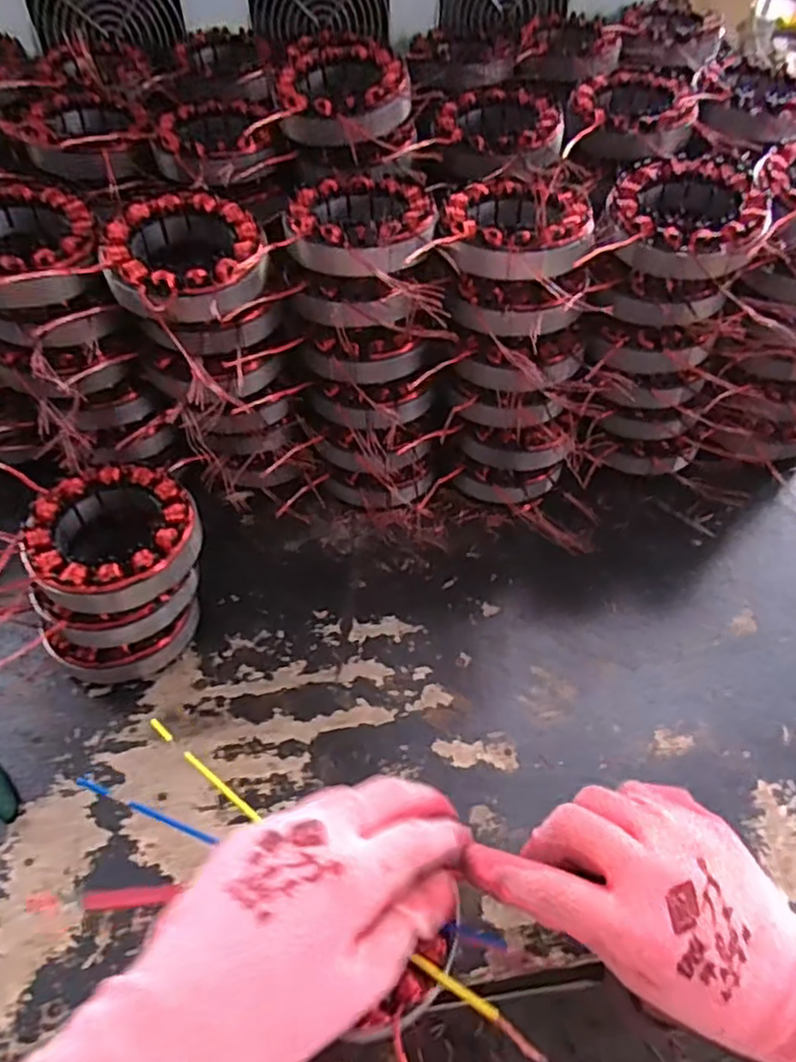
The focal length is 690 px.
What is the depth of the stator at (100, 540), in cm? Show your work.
Edges: (19, 541), (203, 541)
True size ≈ 10.1 cm
Size in pixels = 203 - 19 = 184 px
Depth = focal length · true size / size in pixels = 690 · 10.1 / 184 = 37.9 cm
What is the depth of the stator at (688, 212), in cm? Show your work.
Edges: (606, 219), (771, 219)
True size ≈ 9.6 cm
Size in pixels = 771 - 606 = 165 px
Depth = focal length · true size / size in pixels = 690 · 9.6 / 165 = 40.1 cm
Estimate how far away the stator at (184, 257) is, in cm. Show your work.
Edges: (99, 257), (268, 257)
True size ≈ 9.4 cm
Size in pixels = 268 - 99 = 169 px
Depth = focal length · true size / size in pixels = 690 · 9.4 / 169 = 38.4 cm
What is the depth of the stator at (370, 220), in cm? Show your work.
Edges: (285, 220), (437, 220)
True size ≈ 8.8 cm
Size in pixels = 437 - 285 = 152 px
Depth = focal length · true size / size in pixels = 690 · 8.8 / 152 = 39.9 cm
